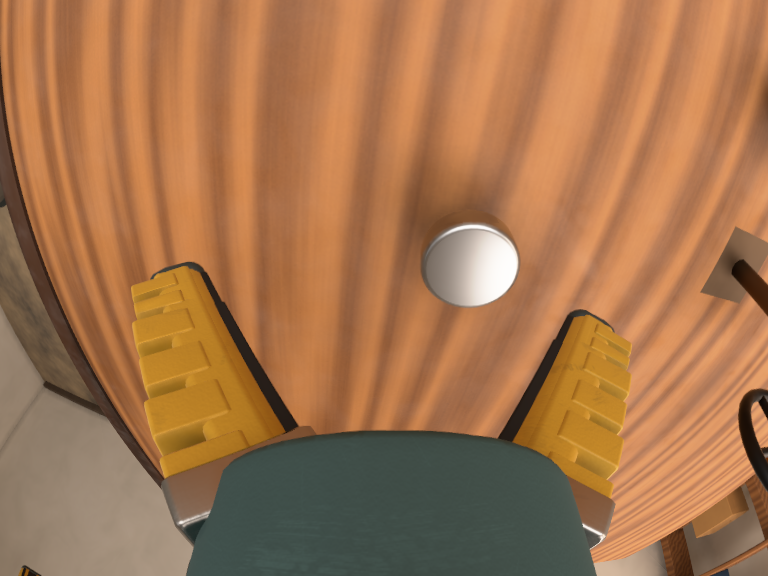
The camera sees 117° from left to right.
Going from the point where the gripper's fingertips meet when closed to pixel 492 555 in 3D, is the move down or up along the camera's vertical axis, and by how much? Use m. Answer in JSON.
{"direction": "down", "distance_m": 0.016}

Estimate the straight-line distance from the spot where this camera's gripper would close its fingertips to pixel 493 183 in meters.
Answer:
0.155

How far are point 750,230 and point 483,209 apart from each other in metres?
0.254

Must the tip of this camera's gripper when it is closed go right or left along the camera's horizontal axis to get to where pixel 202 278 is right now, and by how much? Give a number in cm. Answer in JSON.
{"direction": "left", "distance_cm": 5.4}

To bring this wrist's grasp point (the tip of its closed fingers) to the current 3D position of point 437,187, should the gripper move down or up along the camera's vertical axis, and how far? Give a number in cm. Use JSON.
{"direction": "up", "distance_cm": 7.8}

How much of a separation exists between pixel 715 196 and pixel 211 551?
1.127ft

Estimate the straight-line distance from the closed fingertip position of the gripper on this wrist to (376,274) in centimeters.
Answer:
16.6

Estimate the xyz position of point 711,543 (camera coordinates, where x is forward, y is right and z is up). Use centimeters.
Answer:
(157.6, 248.4, -193.8)

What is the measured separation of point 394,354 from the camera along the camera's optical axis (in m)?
0.331

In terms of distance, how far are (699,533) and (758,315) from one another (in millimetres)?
2552

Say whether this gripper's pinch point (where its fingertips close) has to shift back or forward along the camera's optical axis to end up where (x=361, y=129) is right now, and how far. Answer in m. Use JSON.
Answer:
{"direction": "forward", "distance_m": 0.102}

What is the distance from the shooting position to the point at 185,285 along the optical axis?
91mm

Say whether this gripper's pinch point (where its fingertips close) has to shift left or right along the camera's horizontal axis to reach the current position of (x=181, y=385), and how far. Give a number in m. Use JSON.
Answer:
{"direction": "left", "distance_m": 0.043}

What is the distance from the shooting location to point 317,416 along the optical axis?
0.404 m

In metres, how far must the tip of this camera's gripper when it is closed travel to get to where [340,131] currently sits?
0.154

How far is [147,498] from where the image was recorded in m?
1.874

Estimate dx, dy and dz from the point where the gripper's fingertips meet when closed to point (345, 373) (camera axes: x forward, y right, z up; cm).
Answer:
(23.5, -3.8, -7.0)

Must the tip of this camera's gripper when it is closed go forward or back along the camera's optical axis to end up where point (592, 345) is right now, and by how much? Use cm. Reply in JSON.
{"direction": "back", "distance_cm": 2.4}

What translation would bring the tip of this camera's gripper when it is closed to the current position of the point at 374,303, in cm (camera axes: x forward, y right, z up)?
(18.1, -0.9, 0.0)

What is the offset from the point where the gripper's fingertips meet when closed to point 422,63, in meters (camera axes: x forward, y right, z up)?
(0.074, 0.021, 0.143)
